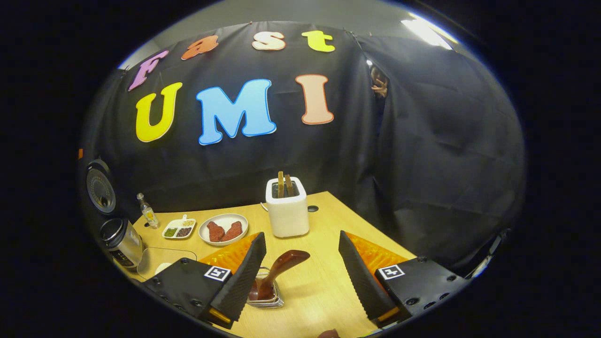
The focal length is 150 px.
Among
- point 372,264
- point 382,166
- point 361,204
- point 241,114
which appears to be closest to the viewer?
point 372,264

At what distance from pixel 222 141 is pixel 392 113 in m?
0.843

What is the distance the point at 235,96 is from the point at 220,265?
0.747m

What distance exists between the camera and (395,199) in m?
0.651

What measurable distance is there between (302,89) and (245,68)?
33.2cm

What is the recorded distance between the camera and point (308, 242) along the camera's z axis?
40.3 centimetres

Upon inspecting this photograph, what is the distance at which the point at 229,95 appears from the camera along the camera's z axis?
22.27 inches

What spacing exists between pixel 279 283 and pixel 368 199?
2.412 feet

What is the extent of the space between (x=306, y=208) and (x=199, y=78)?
33.80 inches

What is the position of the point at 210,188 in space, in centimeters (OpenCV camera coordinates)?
(-46.9, 9.5, 65.7)

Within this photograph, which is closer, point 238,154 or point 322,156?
point 238,154

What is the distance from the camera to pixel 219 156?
0.633m

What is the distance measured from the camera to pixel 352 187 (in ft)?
2.746

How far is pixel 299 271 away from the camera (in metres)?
0.296

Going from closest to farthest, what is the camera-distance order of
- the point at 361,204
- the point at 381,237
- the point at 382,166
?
the point at 381,237 → the point at 382,166 → the point at 361,204

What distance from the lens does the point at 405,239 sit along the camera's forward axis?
0.564 meters

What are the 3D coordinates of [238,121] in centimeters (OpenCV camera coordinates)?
(-29.6, -26.8, 61.6)

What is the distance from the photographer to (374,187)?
80.5 centimetres

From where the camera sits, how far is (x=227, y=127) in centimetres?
60.7

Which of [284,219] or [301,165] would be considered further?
[301,165]

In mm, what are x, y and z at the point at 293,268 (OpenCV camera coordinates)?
(-21, 276, 307)

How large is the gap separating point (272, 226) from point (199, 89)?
781mm

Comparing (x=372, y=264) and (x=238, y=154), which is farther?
(x=238, y=154)
